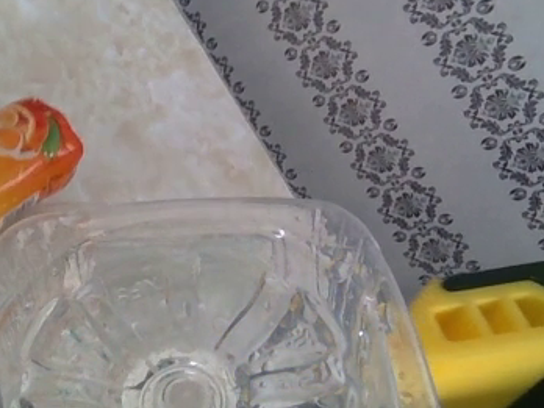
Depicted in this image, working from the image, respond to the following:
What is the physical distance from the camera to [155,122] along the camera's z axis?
53.8 centimetres

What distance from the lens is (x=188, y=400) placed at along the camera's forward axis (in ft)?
0.205

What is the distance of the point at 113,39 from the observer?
533 millimetres

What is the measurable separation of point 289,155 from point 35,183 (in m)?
0.413

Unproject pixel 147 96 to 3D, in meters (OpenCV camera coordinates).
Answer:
(-0.111, -0.096, 0.542)

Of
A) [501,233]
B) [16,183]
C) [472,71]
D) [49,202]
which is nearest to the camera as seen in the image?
[16,183]

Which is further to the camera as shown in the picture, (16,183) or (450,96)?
(450,96)

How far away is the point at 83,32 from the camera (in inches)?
20.03

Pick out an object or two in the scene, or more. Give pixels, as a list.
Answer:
- clear bottle [191, 400]

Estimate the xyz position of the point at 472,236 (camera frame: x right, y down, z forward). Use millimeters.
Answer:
(209, 35, 683)

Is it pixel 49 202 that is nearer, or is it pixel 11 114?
pixel 11 114

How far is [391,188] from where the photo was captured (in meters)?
0.698

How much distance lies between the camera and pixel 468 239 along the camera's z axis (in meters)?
0.687

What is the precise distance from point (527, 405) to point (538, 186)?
48.6 cm

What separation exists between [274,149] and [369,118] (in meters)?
0.122

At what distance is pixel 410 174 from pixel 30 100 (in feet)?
1.408

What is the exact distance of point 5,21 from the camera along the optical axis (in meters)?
0.447

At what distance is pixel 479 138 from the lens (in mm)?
638
